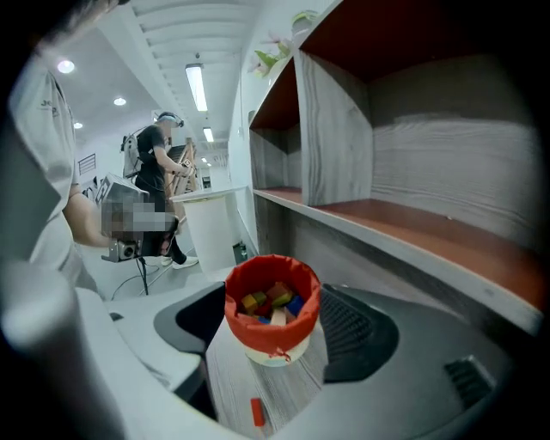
Where along the depth axis is pixel (283, 280), counting from the camera? No need to be exact. Answer: 30 cm
Depth difference? pixel (302, 235) vs. pixel (337, 195). No need to be exact. Answer: 26 cm
how far is it pixel (278, 253) to pixel (356, 298)
No need to be exact. Answer: 46 cm
